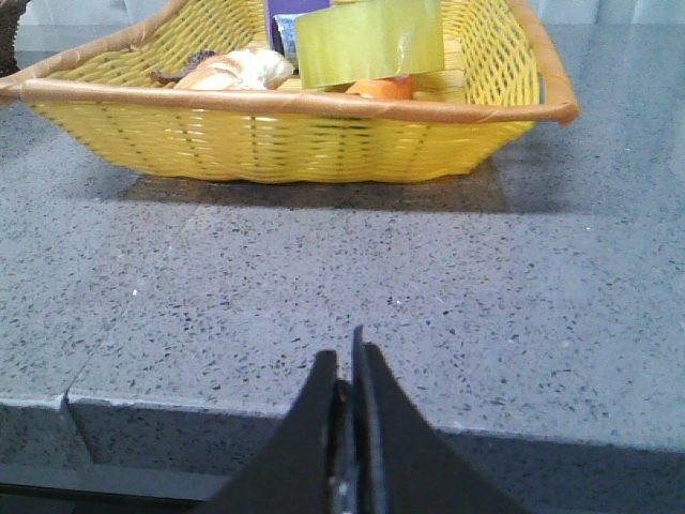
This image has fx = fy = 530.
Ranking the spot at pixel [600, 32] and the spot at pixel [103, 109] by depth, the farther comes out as the spot at pixel [600, 32].
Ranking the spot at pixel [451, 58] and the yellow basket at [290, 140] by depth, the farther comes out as the spot at pixel [451, 58].
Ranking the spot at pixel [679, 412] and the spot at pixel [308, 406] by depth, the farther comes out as the spot at pixel [679, 412].
